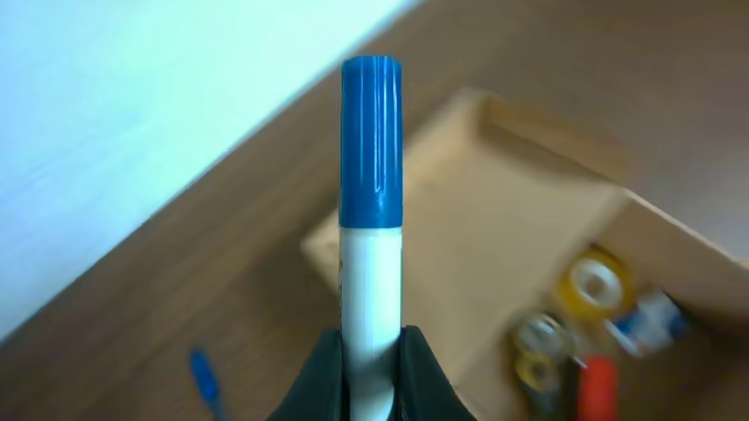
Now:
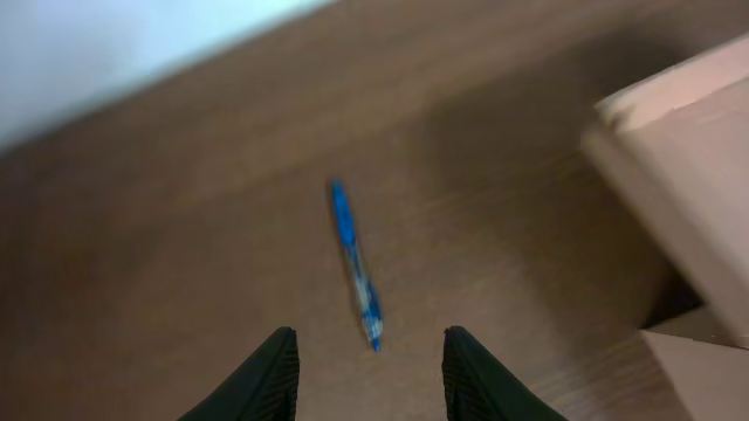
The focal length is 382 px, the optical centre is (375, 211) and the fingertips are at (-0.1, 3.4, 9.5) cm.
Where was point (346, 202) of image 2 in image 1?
[206, 365]
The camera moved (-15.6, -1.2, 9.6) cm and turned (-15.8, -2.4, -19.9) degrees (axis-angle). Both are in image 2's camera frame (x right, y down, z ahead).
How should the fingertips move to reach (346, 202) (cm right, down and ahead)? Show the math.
In image 1: (206, 365)
Lens distortion: small
Corrected for the turn = (206, 365) rotated by (15.8, 2.4, 19.9) degrees = (210, 194)
Disparity in x = 210 - 346 = -136 px
Pixels from centre = 210 - 375 = -165 px
Depth = (focal length * move right - pixels from centre * move ahead) / disparity = (382 * (-15.6) - (-165) * 9.6) / (-136) = (-5959.2 - (-1584)) / (-136) = -4375.2 / (-136) = 32.2 cm
Right of the camera = (x - centre x) * depth / focal length = (346 - 375) * 32.2 / 382 = -2.4 cm
Down from the camera = (y - centre y) * depth / focal length = (202 - 211) * 32.2 / 382 = -0.8 cm
From the fingertips = (right, down, depth) - fingertips = (-2.4, -0.8, 32.2) - (-0.1, 3.4, 9.5) = (-2.3, -4.2, 22.7) cm
Is that point where the fingertips would close? no
